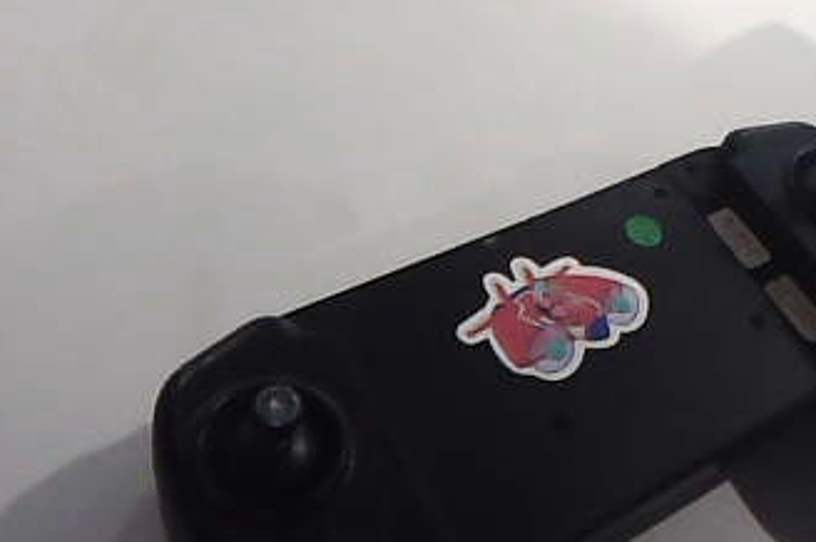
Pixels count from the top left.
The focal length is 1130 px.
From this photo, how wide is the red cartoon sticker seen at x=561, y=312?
0.037 m.
